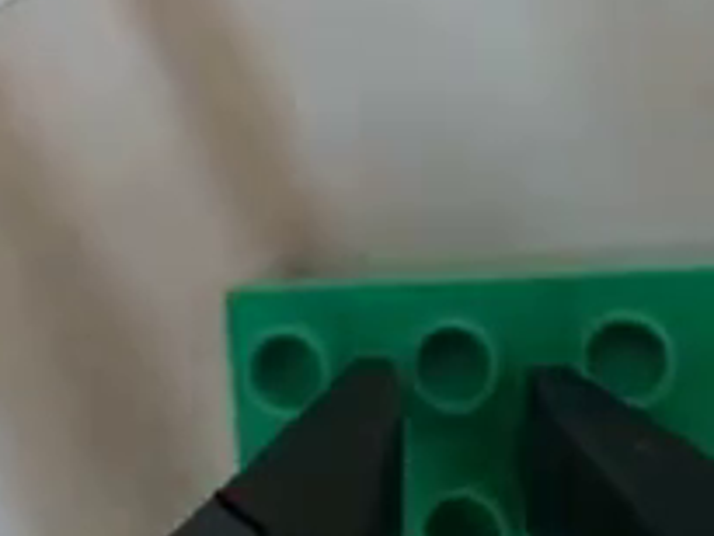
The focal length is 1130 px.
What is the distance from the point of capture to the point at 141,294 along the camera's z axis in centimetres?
11.6

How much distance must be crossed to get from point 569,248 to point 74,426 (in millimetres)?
54

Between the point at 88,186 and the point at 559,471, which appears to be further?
the point at 88,186

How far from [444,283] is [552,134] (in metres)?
0.02

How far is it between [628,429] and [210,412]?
4.6 cm

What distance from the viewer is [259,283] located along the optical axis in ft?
0.35

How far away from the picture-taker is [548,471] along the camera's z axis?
0.10 meters

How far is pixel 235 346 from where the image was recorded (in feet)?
0.35

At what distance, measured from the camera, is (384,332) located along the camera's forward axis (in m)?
0.10

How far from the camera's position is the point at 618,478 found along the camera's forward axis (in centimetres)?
8.1

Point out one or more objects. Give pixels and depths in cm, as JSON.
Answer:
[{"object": "green brick", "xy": [712, 412], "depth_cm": 10.2}]

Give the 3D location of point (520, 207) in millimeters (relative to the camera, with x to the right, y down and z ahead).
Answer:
(16, -6, 108)

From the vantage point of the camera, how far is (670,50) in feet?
0.34

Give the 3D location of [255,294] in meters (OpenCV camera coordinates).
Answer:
(-0.009, 0.002, 0.105)

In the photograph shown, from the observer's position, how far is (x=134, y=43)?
0.11 m
